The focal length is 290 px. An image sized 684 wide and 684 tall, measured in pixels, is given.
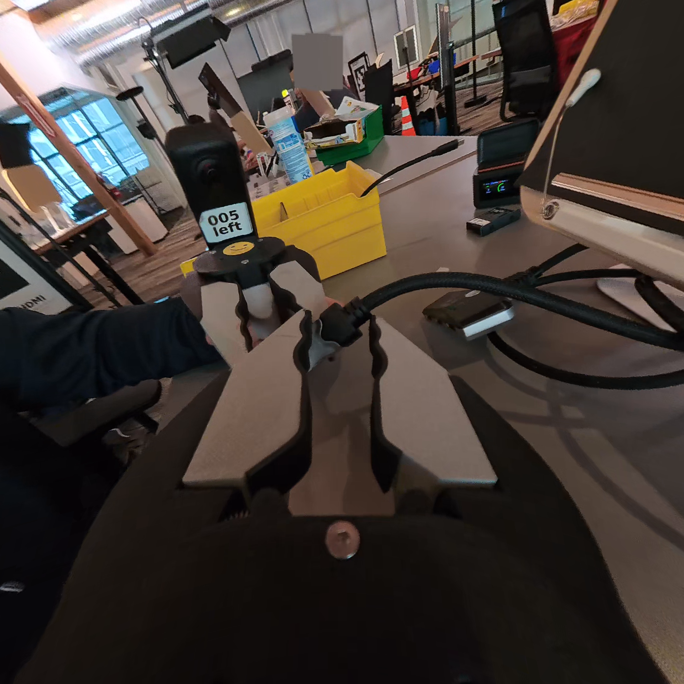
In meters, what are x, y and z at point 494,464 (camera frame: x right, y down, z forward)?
(0.035, 0.028, 0.067)

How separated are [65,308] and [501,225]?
82.0 cm

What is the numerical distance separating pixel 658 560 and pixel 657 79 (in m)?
0.248

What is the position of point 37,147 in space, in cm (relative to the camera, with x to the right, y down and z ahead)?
(-474.1, -302.9, 446.4)

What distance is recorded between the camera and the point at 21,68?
3.915 m

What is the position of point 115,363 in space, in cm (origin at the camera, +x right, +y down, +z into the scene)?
(-29.7, 2.9, 37.6)

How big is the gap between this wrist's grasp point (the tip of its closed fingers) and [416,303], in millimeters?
192

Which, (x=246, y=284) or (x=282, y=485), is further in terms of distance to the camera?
(x=246, y=284)

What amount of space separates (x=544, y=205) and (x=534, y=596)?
10.35 inches

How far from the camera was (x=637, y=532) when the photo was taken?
139 mm

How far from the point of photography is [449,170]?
619mm

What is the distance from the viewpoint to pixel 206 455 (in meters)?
0.068

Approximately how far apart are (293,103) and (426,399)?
15.919ft

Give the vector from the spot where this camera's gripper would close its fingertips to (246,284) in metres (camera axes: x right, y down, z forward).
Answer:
(-0.074, -0.031, 0.072)

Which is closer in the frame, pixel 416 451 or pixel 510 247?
pixel 416 451

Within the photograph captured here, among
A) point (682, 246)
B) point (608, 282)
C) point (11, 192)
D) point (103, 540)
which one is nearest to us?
point (103, 540)

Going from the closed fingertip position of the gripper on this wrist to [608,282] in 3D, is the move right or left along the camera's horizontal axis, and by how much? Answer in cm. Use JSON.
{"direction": "right", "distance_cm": 23.3}

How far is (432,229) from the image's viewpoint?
0.445 meters

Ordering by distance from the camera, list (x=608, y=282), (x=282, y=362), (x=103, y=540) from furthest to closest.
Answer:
(x=608, y=282) → (x=282, y=362) → (x=103, y=540)

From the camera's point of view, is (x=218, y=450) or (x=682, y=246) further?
(x=682, y=246)

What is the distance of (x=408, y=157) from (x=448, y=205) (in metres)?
0.436

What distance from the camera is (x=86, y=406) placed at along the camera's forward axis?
0.503 meters

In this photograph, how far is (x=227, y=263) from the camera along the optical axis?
21.9 cm

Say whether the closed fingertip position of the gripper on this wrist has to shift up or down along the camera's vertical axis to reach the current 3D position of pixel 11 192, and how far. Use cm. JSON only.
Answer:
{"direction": "up", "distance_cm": 175.6}

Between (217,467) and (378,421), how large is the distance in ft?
0.133

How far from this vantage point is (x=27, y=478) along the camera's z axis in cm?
28.8

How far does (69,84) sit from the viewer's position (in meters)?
4.342
